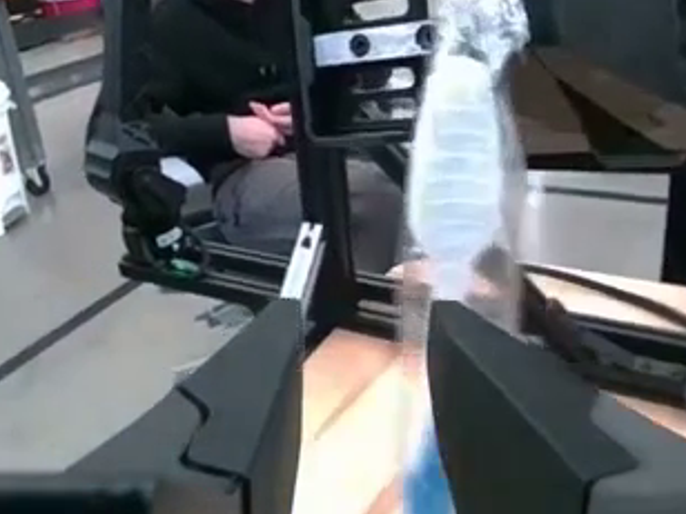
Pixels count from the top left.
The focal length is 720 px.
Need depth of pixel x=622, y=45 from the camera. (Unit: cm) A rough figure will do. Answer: 11
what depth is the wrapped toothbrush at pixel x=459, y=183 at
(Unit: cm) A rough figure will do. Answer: 11
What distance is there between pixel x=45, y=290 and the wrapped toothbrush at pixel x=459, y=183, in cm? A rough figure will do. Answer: 270
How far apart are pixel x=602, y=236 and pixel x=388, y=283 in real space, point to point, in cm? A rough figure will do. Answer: 192
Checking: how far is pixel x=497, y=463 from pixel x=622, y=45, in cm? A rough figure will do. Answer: 7
